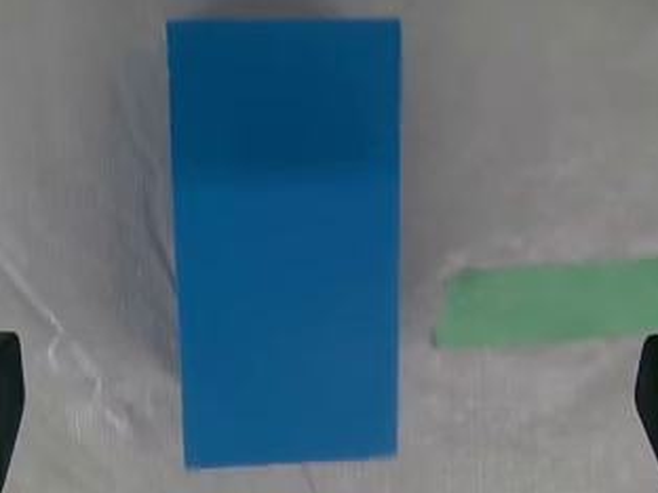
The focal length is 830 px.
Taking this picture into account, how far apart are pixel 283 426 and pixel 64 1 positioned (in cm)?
9.4

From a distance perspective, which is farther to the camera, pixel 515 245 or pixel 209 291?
pixel 515 245

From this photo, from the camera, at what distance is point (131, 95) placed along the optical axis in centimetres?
16.7

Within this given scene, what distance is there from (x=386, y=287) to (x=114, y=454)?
7.6 centimetres

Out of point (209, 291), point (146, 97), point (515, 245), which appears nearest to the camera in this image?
point (209, 291)

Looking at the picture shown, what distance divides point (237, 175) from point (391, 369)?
4.5 centimetres

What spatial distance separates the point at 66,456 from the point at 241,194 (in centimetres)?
7.9

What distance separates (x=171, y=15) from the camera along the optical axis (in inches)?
6.50

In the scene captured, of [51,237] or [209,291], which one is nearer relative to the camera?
[209,291]

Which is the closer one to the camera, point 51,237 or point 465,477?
point 51,237

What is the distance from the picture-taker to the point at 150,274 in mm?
174

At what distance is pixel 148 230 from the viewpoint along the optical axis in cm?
17.3

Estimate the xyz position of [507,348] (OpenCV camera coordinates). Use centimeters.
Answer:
(4.0, 2.3, 19.5)

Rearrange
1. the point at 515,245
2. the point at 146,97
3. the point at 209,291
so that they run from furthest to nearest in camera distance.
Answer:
the point at 515,245 > the point at 146,97 > the point at 209,291

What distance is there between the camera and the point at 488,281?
0.624 ft

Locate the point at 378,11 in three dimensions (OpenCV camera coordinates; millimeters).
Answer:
(10, -48, 171)

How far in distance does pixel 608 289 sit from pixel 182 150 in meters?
0.11

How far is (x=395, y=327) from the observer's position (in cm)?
15.0

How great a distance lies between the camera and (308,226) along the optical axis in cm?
14.4

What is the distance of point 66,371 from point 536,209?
4.27 inches

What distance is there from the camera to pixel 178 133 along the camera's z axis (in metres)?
0.14

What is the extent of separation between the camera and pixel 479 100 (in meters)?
0.18

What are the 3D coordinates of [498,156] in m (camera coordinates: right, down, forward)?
(0.036, -0.019, 0.182)
